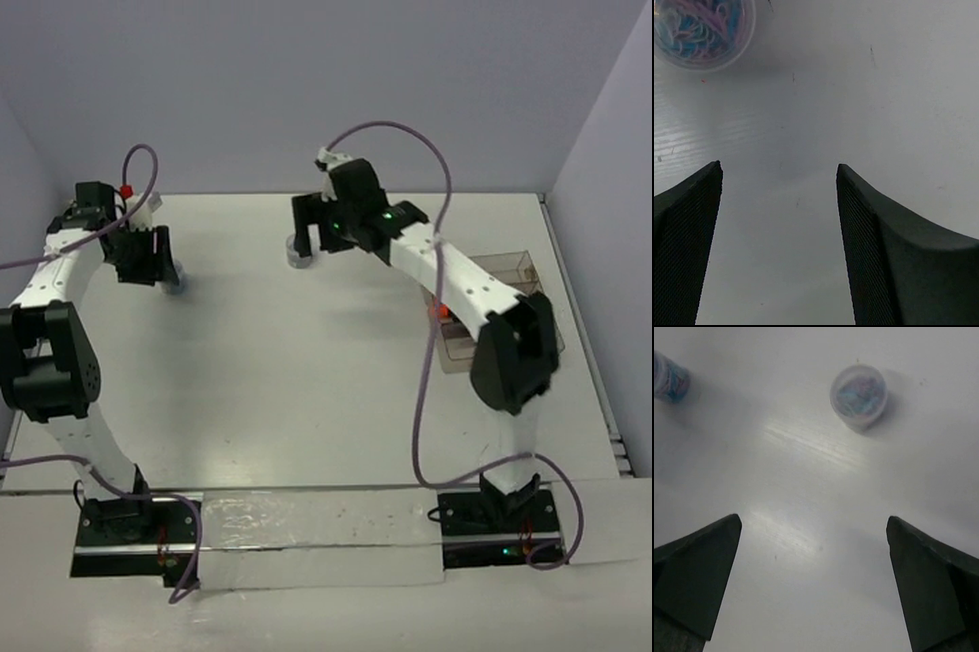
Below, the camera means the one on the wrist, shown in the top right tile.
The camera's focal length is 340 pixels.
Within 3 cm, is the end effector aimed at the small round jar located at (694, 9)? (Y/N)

N

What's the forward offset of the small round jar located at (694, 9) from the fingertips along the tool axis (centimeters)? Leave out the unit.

7.3

